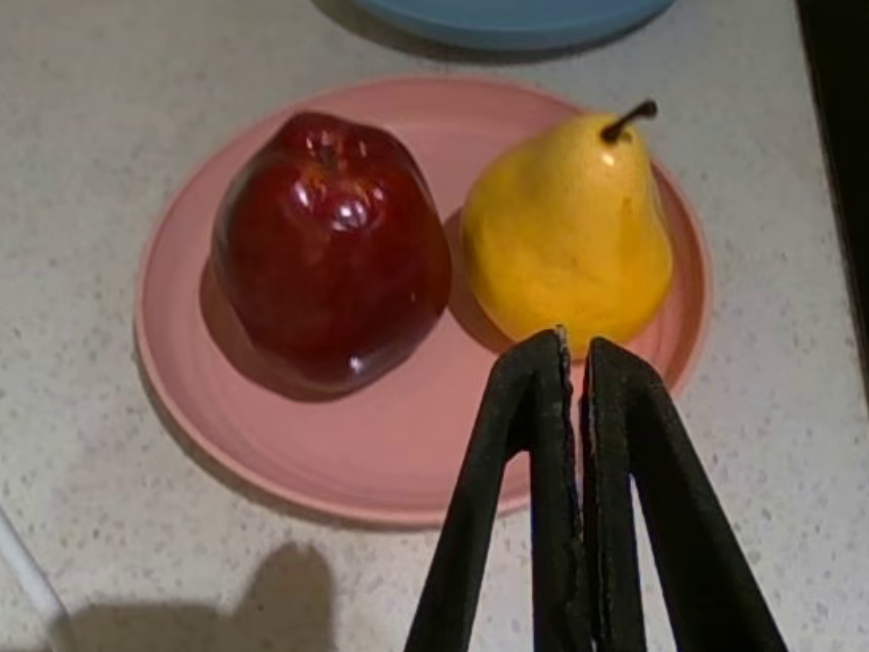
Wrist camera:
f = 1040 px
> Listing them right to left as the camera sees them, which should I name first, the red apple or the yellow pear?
the yellow pear
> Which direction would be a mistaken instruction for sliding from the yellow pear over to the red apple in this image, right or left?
right
